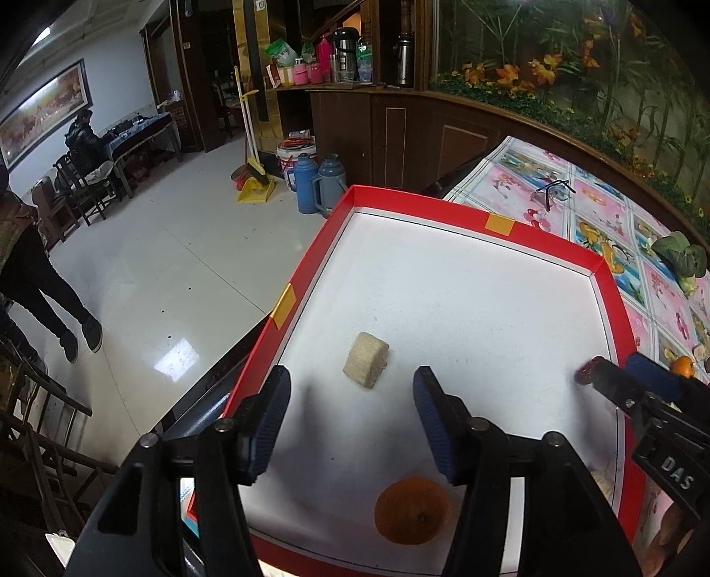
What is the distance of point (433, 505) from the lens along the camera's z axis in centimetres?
8.2

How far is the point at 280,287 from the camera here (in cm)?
124.4

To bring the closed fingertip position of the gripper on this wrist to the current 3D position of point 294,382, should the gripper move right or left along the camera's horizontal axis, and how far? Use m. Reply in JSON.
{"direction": "left", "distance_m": 0.032}

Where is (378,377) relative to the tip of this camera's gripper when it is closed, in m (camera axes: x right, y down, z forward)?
(0.015, 0.008, 0.016)

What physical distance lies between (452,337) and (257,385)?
4.62 inches

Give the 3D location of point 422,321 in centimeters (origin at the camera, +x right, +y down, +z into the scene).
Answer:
(4.4, 1.3, 16.8)

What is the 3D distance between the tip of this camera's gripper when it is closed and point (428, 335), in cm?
5.9

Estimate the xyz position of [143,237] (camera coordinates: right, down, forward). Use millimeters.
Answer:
(-1616, -487, 1632)

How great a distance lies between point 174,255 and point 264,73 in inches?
51.81

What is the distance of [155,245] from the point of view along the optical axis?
1.54 meters

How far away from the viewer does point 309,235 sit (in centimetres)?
146.2

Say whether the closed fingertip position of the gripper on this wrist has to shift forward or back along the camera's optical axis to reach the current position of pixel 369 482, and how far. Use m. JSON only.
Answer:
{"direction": "back", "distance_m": 0.018}

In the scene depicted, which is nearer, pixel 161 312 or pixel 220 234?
pixel 161 312

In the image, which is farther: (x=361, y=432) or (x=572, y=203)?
(x=572, y=203)

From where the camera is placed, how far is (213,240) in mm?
1501

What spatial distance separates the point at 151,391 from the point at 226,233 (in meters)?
1.02

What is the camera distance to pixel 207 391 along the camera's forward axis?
154mm

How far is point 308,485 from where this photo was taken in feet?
0.37

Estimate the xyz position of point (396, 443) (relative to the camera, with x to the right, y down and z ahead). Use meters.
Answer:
(0.022, 0.072, 0.124)

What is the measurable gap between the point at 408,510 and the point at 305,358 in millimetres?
100

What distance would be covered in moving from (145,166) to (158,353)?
3047 mm

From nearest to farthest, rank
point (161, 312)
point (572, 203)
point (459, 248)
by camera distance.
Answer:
point (459, 248) → point (572, 203) → point (161, 312)

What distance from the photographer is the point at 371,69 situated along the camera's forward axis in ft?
3.44

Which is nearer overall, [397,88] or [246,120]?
[397,88]

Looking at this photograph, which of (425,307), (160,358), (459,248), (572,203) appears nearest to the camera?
(425,307)

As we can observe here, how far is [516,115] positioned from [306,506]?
1.34 meters

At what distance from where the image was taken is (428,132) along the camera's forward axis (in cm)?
112.6
